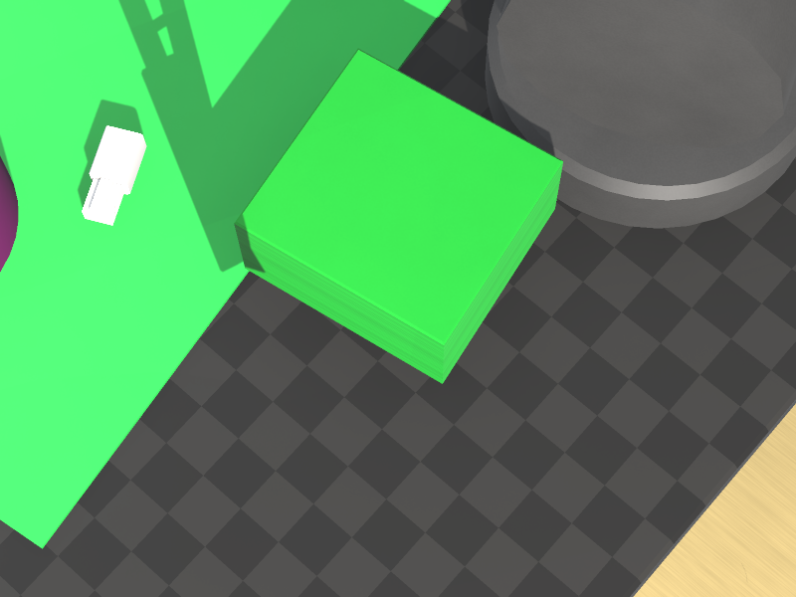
<question>Tell me the distance from the camera to the plug near 112,173. (in mm) No need to be exact. Leave out the unit.</question>
<answer>700</answer>
<question>Tell me the distance from the camera to the box near 399,214. (in mm) No need to be exact. Leave out the unit.</question>
<answer>656</answer>
<question>Tell me the distance from the camera to the point at 354,132. (in mm) No need to be exact. Leave out the unit.</question>
<answer>668</answer>
